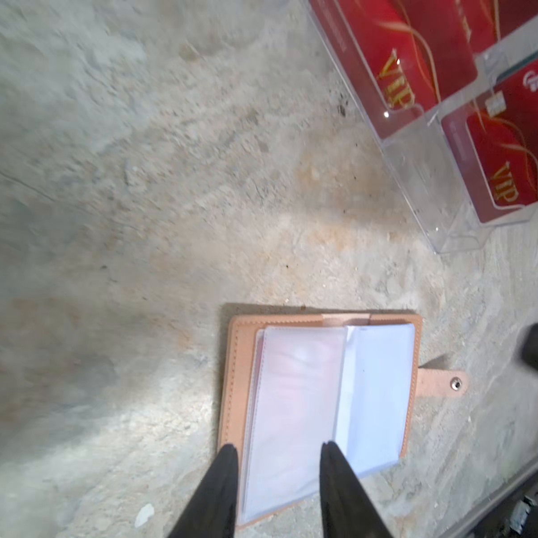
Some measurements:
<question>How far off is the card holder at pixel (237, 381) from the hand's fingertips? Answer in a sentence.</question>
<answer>The distance separating the card holder at pixel (237, 381) from the fingertips is 5.4 centimetres.</answer>
